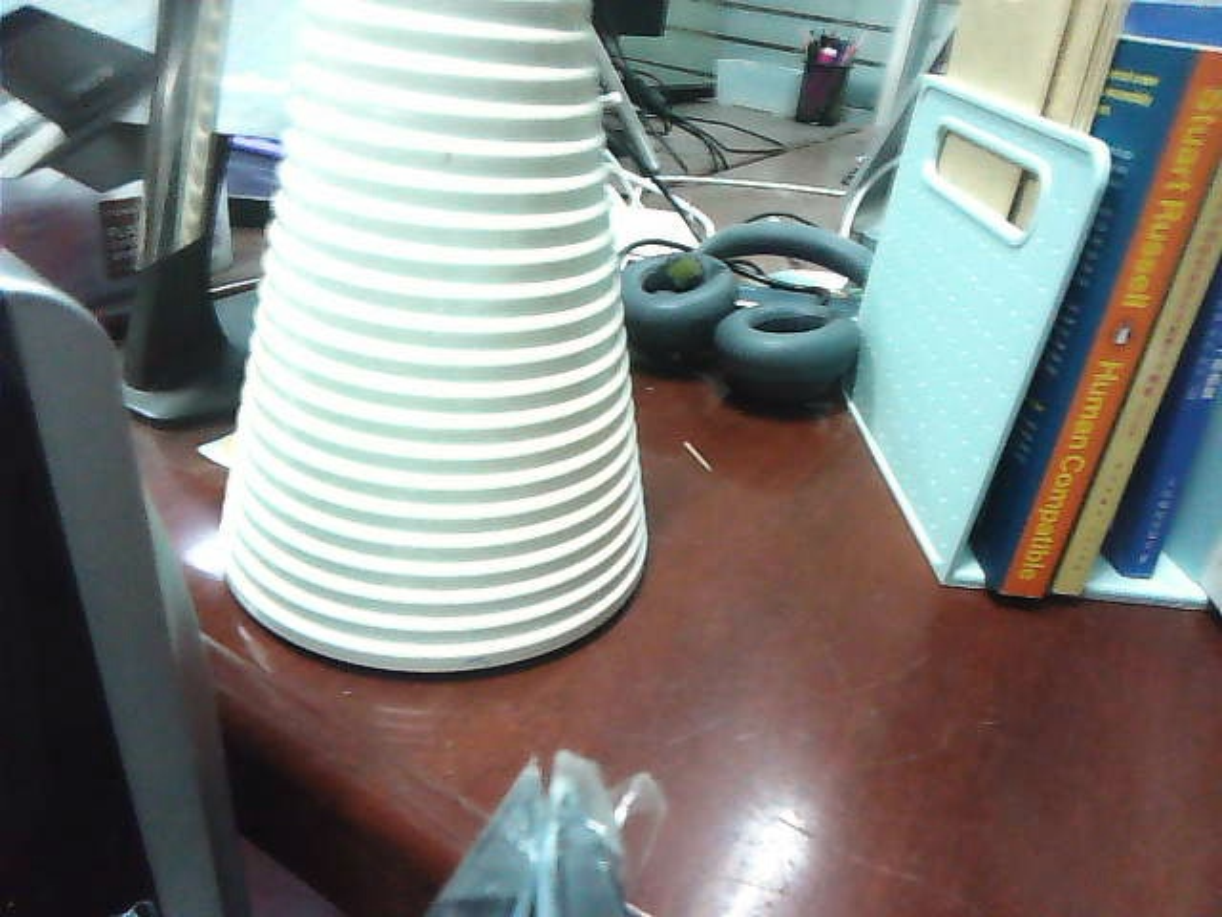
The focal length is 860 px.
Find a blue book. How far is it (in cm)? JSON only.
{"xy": [1148, 81], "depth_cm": 29.0}
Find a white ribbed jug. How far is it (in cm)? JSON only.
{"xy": [434, 514], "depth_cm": 28.4}
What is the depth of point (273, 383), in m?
0.287
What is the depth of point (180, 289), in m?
0.416
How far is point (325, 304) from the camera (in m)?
0.268
